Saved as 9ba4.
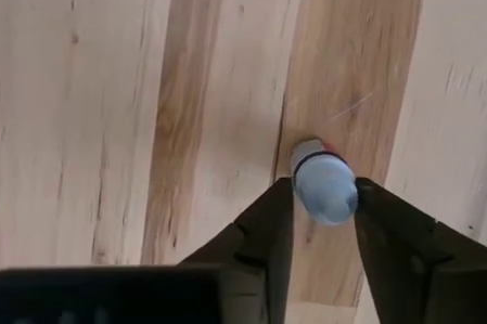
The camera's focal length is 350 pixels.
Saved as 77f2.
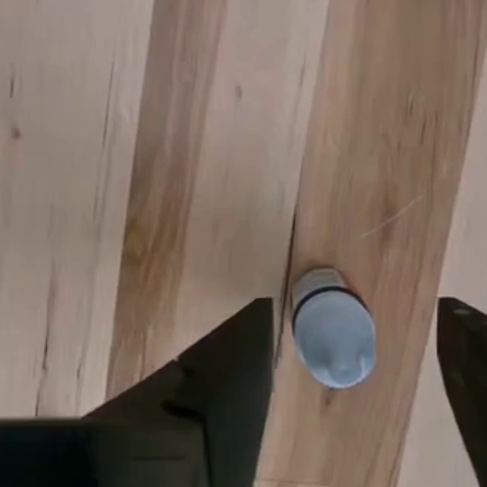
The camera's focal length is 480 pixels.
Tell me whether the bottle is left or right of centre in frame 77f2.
right
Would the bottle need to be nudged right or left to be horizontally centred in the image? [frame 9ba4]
left
